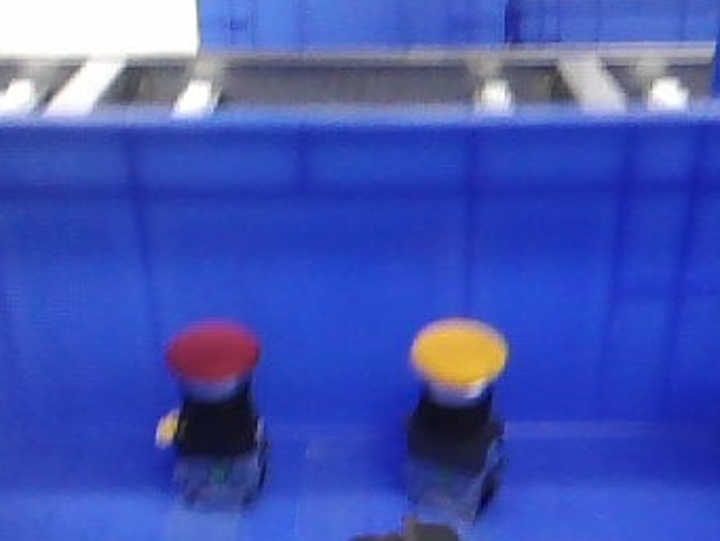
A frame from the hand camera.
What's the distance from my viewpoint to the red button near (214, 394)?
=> 39.8cm.
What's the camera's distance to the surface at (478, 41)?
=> 119.2cm.
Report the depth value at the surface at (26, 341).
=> 45.0cm.
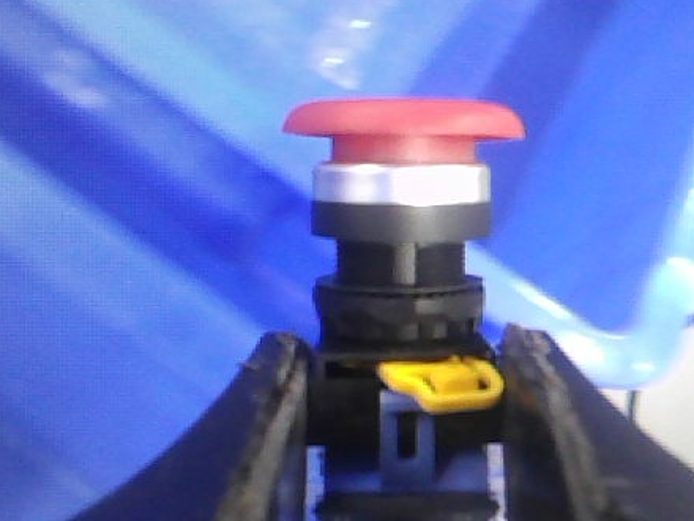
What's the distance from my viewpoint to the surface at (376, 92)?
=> 42.4cm.
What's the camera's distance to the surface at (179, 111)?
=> 19.0cm.
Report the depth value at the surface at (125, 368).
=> 19.5cm.
